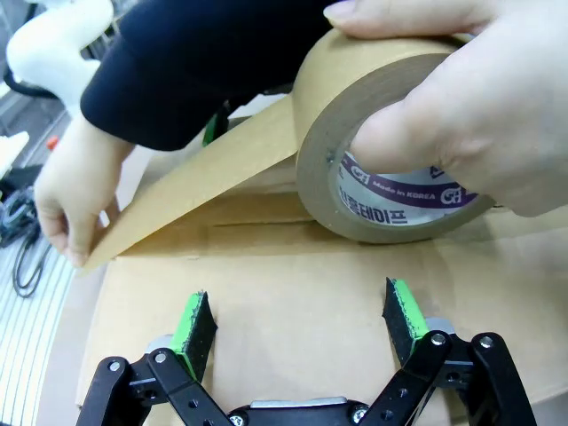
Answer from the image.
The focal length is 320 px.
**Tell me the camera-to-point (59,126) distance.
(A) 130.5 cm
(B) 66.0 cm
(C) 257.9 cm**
C

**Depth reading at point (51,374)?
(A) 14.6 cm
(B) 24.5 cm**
B

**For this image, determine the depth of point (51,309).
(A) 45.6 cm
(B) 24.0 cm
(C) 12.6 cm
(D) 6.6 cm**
A

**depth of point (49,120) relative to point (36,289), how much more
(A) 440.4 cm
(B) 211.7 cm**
B

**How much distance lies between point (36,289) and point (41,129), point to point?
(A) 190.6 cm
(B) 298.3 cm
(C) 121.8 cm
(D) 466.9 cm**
B

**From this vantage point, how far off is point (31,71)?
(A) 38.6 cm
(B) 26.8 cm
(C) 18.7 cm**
A

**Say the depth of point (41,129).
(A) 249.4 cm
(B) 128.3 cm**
A

